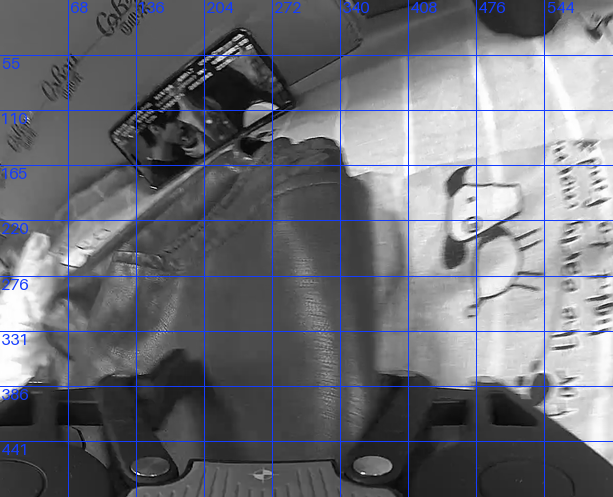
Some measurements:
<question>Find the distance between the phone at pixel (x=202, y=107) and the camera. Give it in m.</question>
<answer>The camera is 0.285 m from the phone at pixel (x=202, y=107).</answer>
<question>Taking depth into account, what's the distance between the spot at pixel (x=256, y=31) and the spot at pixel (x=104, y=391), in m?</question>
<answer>Straight line: 0.267 m.</answer>
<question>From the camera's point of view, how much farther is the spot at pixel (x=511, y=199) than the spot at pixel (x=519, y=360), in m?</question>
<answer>0.028 m, approximately.</answer>
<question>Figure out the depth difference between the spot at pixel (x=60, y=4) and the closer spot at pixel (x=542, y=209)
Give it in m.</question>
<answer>By about 0.074 m.</answer>
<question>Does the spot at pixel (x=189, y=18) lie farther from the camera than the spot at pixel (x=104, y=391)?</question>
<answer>yes</answer>
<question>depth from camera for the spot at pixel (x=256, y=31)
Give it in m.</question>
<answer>Estimated at 0.253 m.</answer>
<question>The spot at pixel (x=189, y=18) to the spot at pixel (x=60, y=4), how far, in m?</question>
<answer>Approximately 0.105 m.</answer>
